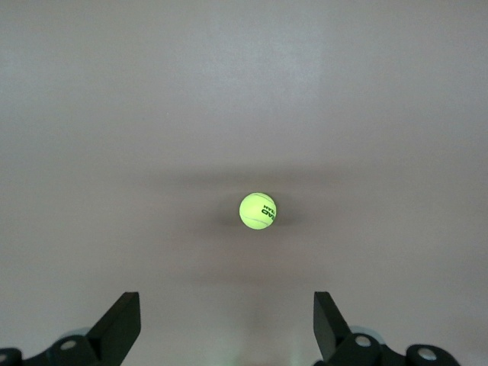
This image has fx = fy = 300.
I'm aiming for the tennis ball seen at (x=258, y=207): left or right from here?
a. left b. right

b

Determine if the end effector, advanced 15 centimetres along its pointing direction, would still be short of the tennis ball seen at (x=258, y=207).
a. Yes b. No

a

